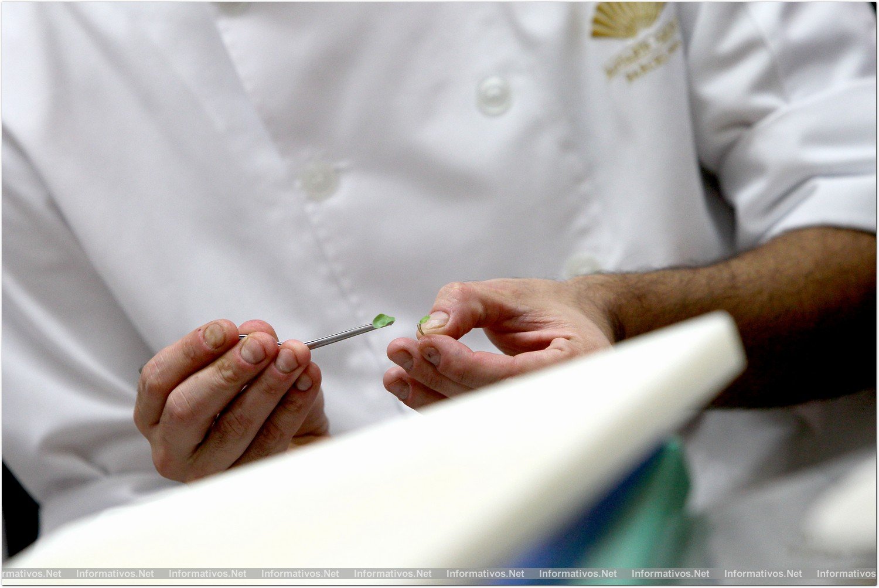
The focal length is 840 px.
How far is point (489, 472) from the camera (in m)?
0.367
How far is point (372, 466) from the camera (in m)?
0.380
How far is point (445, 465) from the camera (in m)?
0.373
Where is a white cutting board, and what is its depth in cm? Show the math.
Pixel: (427, 470)
Edges: (10, 565), (738, 370)
Size in the image = sqrt((738 - 10)^2 + (565 - 370)^2) = 754 px
Real size: about 34.0 cm
Depth = focal length * real size / size in the image = 840 * 34.0 / 754 = 37.9 cm
